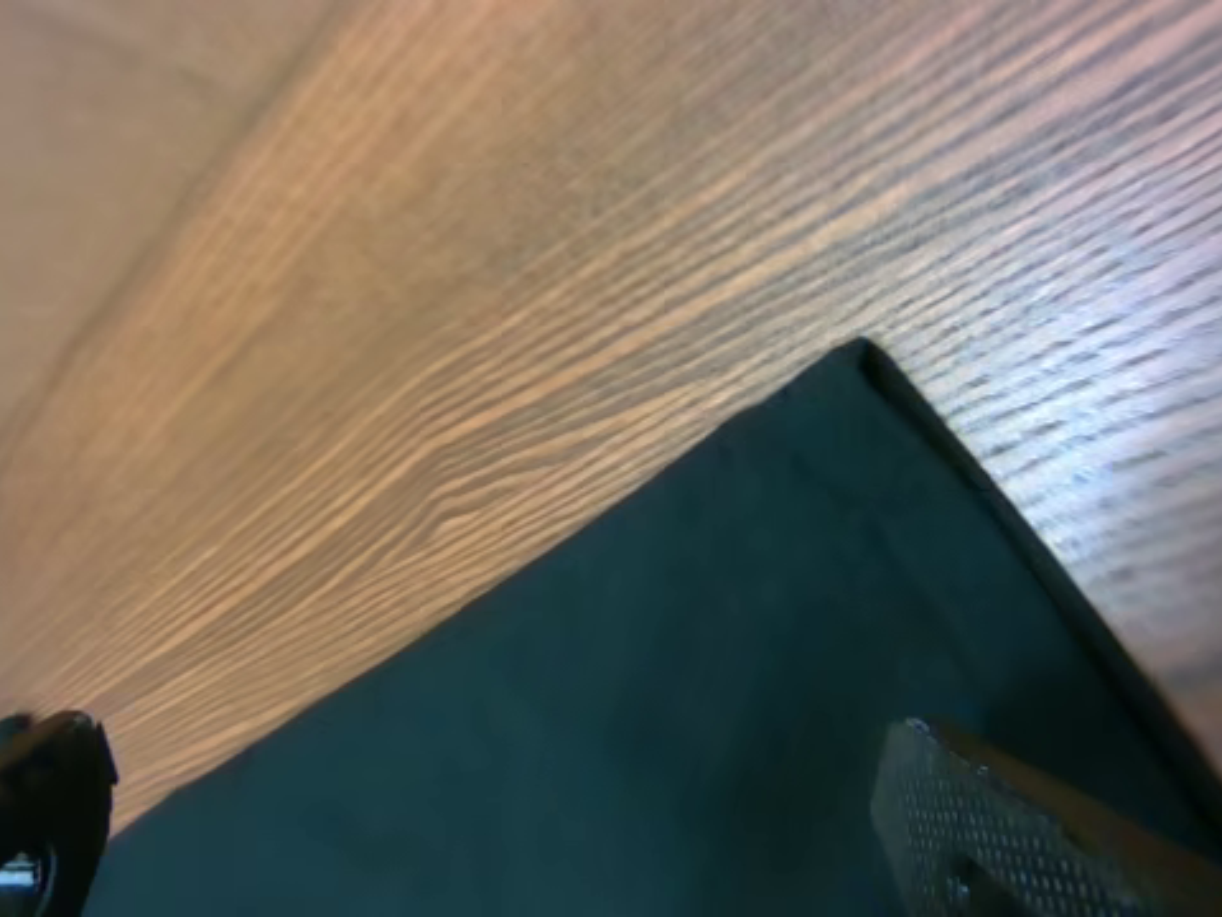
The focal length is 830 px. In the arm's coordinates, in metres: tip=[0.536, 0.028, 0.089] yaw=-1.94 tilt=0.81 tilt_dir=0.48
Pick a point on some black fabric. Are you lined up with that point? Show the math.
Black fabric: pixel (599, 760)
Spot straight below the gripper: (781, 650)
Offset right in the picture: about -0.045 m
Offset up in the picture: about -0.030 m
Picture right, in the arm's axes = (cos(yaw), sin(yaw)) = (cos(-1.94), sin(-1.94)) = (-0.361, -0.933)
Picture up, in the arm's axes = (-sin(yaw), cos(yaw)) = (0.933, -0.361)
Move = offset right * picture right + offset up * picture up = -0.045 * (-0.361, -0.933) + (-0.030) * (0.933, -0.361) = (-0.012, 0.053) m
New position = tip + move = (0.536, 0.028) + (-0.012, 0.053) = (0.524, 0.081) m
Distance to move = sqrt((-0.012)^2 + 0.053^2) = 0.054 m
Lined up (within 0.02 m)? 0.054 >= 0.02, so no
